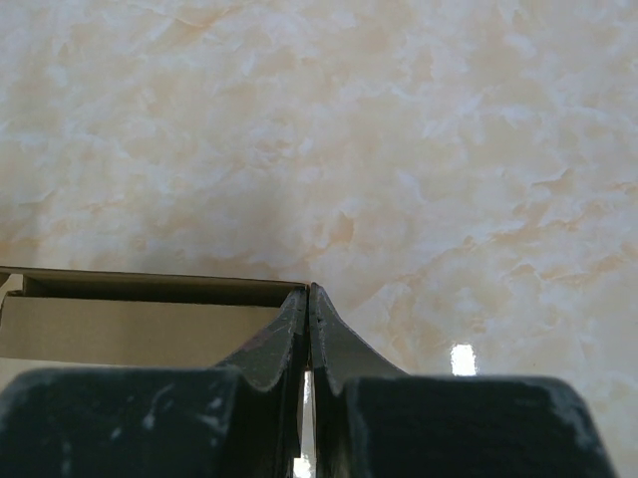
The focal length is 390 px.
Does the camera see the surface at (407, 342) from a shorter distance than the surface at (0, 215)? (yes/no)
yes
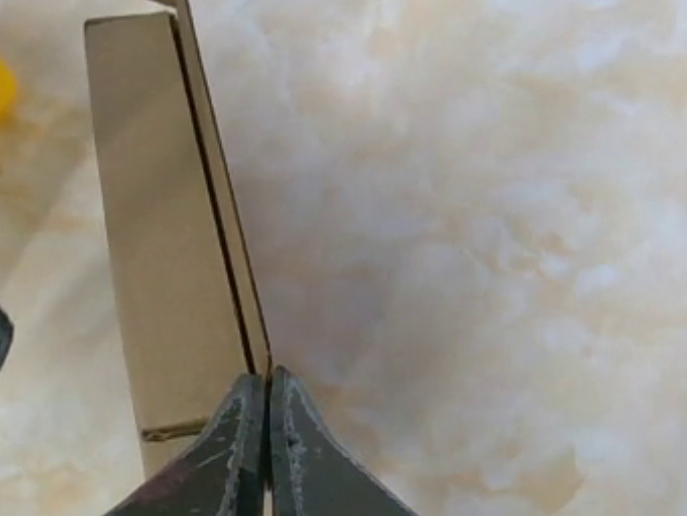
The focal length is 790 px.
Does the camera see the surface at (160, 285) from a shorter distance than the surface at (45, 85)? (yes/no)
yes
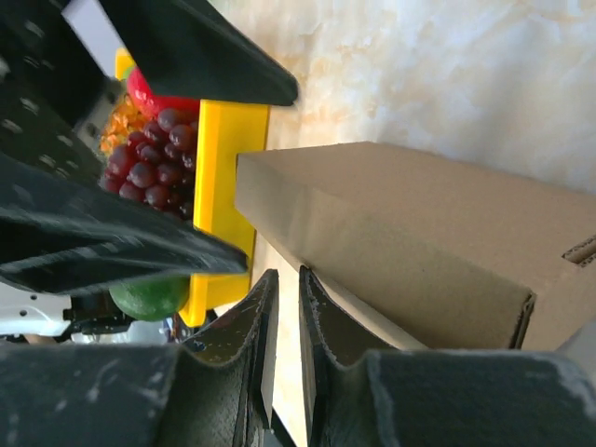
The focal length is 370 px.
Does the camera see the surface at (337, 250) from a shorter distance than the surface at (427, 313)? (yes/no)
no
